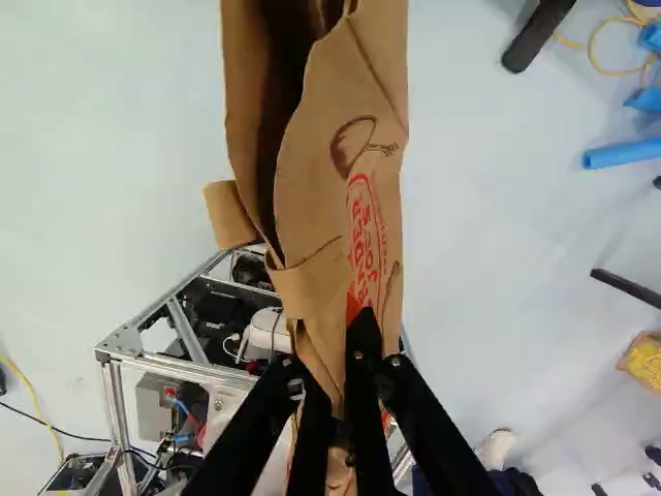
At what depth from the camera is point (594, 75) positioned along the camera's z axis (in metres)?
0.67

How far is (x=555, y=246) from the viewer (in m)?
0.88

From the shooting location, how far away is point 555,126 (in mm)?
726

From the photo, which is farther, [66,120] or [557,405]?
[557,405]

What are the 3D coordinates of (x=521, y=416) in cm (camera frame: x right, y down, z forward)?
(92.1, 80.9, 123.9)

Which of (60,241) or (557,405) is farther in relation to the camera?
(557,405)

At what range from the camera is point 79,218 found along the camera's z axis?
863 mm

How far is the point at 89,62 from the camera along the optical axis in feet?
2.21

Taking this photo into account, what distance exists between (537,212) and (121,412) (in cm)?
120.5

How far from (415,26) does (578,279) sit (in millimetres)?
1035

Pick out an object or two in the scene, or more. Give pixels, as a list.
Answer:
- dark line drawing (356, 145)

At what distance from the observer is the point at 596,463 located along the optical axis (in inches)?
55.75

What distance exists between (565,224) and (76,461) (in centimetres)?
279.8

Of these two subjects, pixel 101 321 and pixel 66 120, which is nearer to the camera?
pixel 66 120

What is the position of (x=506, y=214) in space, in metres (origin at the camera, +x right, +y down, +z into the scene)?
(0.564, -0.149, 0.835)

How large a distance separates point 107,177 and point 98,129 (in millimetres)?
145

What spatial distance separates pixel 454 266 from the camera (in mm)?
913

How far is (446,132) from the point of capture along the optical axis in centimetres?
73.9
